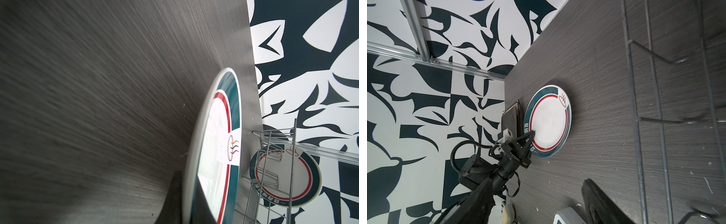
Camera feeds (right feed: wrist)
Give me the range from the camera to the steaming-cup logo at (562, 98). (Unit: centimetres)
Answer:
34.0 centimetres
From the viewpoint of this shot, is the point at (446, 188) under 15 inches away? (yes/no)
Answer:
No
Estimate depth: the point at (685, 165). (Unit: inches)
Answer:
6.7 inches
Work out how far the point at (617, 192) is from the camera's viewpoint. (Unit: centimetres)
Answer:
23.8 centimetres
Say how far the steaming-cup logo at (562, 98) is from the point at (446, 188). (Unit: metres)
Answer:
0.699 metres
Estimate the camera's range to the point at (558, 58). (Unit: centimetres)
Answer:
39.9 centimetres
